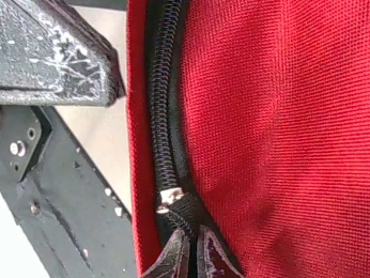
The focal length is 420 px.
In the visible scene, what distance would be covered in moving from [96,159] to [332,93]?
8.26 inches

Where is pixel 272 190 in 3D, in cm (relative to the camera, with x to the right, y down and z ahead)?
(3.4, 2.0, 16.2)

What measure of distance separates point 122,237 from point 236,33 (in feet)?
0.63

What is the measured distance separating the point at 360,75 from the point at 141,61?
0.252ft

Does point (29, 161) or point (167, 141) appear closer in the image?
point (167, 141)

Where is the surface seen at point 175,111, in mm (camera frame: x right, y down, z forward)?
(-3, -10, 156)

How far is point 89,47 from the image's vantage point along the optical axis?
0.10 meters

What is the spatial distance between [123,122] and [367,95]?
18.9 centimetres

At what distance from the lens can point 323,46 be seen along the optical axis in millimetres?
149

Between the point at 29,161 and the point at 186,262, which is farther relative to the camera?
the point at 29,161

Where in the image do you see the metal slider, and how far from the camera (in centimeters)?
[171,198], 14.7 centimeters

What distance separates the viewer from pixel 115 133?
30.3 cm

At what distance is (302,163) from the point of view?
0.16m

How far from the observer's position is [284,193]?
0.525 ft

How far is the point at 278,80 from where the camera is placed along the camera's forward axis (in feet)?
0.52

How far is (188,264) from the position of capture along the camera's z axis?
11.5 cm

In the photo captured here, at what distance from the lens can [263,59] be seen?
16.0 centimetres

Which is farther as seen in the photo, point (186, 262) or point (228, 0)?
point (228, 0)
